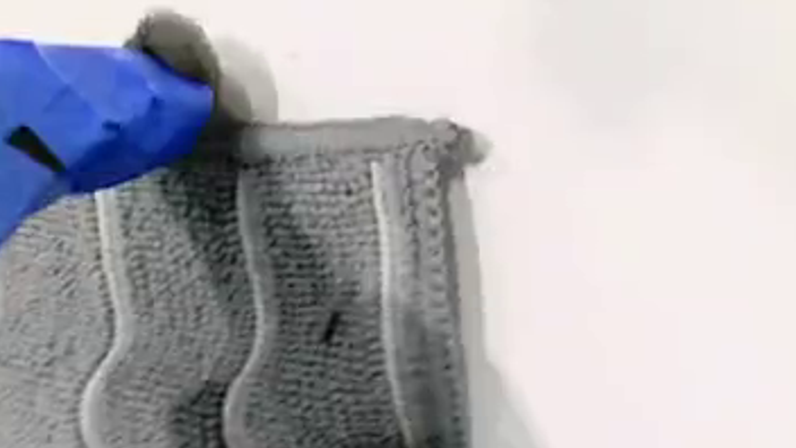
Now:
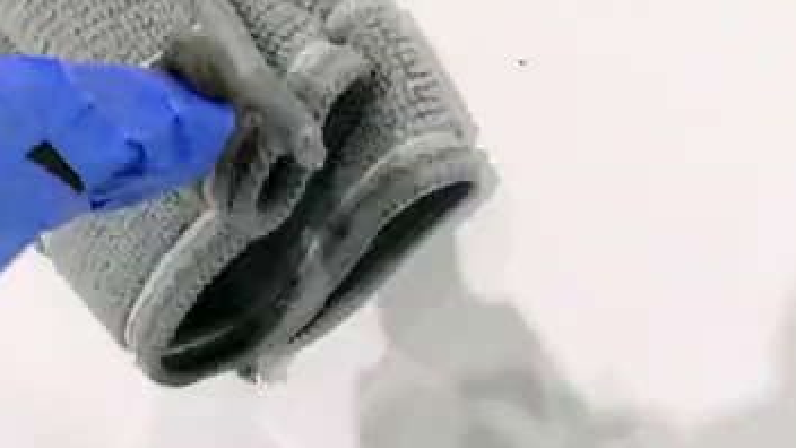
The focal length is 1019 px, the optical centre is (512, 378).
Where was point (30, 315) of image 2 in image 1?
out of view
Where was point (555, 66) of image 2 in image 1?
out of view
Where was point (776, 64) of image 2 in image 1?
out of view
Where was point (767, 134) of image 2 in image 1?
out of view
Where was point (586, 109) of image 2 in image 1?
out of view
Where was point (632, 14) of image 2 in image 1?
out of view
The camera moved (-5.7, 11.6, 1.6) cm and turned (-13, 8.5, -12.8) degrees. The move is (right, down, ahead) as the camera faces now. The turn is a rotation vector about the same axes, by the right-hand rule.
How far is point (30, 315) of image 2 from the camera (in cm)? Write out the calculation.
In image 1: out of view, so can't triangulate
Estimated depth: about 20.0 cm
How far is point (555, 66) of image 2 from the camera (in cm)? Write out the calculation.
In image 1: out of view, so can't triangulate
Estimated depth: about 16.6 cm
